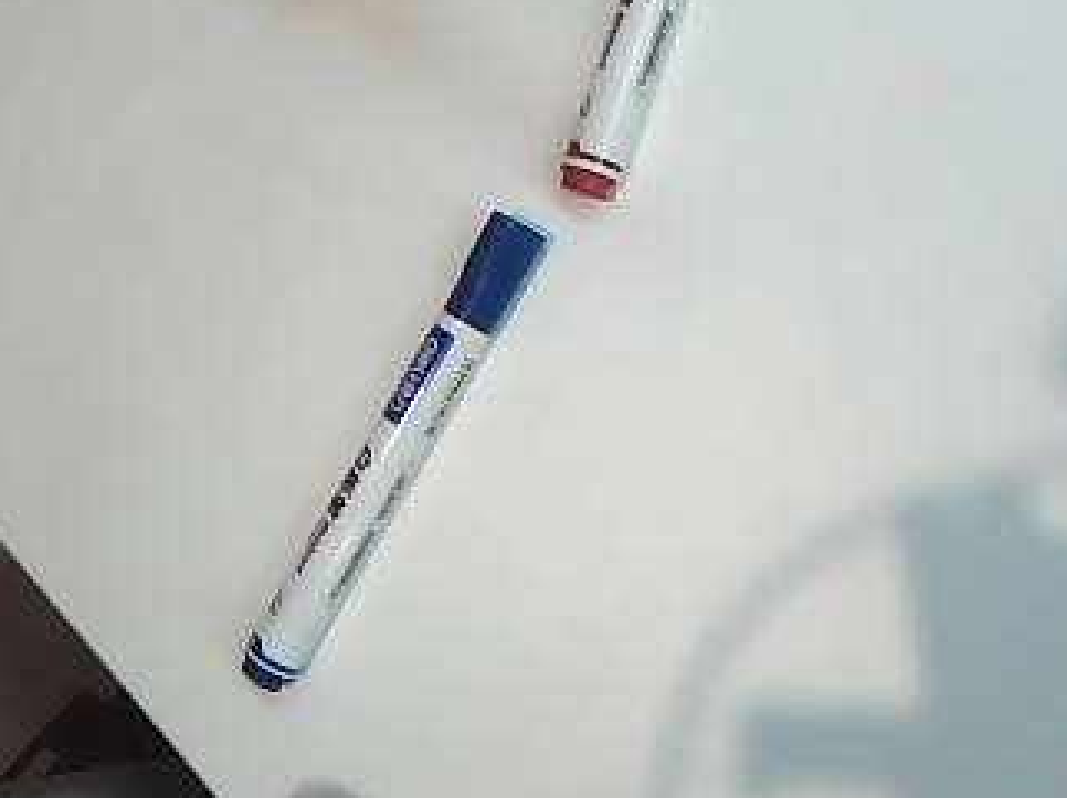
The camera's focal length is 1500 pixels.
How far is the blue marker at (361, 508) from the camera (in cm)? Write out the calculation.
Real span ≈ 14.4 cm
Edge pixels: (263, 683), (526, 219)
Apparent span = sqrt((526 - 263)^2 + (683 - 219)^2) = 533 px
Distance = focal length * real span / apparent span = 1500 * 14.4 / 533 = 40.5 cm
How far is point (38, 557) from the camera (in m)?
0.45
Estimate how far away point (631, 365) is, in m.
0.40
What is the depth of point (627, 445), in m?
0.39
